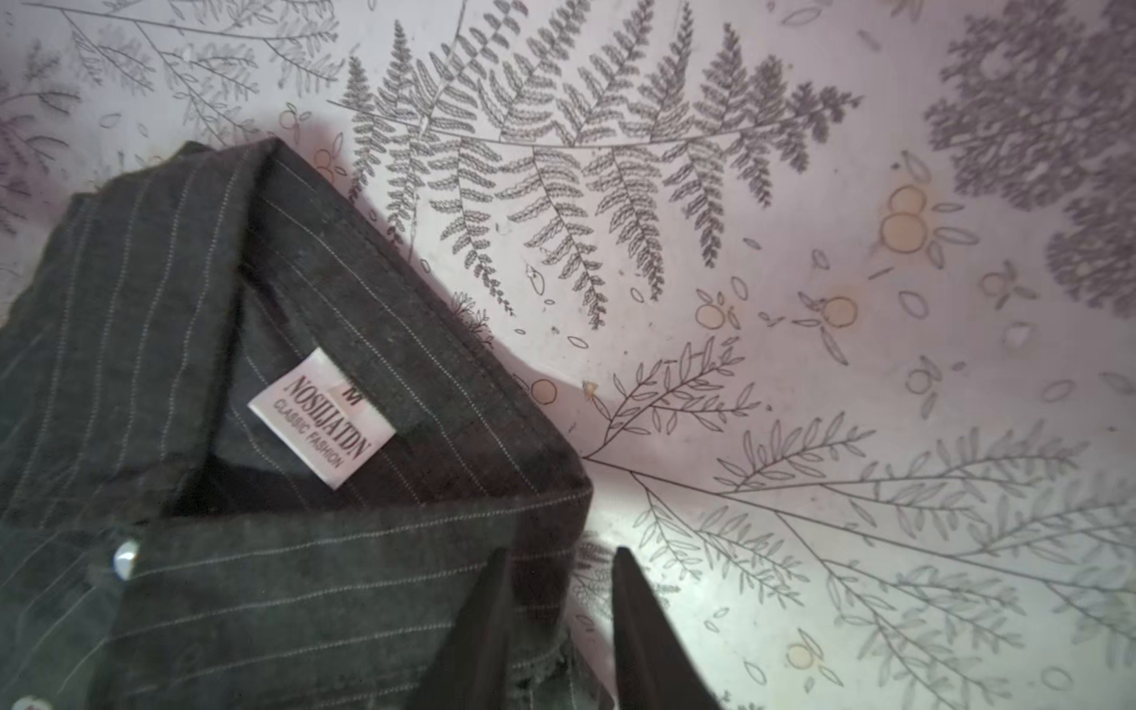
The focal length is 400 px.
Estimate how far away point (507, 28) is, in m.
0.125
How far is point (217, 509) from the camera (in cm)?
11.2
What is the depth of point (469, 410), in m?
0.120
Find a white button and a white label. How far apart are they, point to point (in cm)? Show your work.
White button: at (128, 551), depth: about 9.6 cm
White label: at (313, 407), depth: about 11.3 cm
Offset across the image: about 4.5 cm
Depth offset = 11.3 - 9.6 = 1.7 cm
Total distance = sqrt(offset across the image^2 + depth offset^2) = sqrt(4.5^2 + 1.7^2) = 4.8 cm
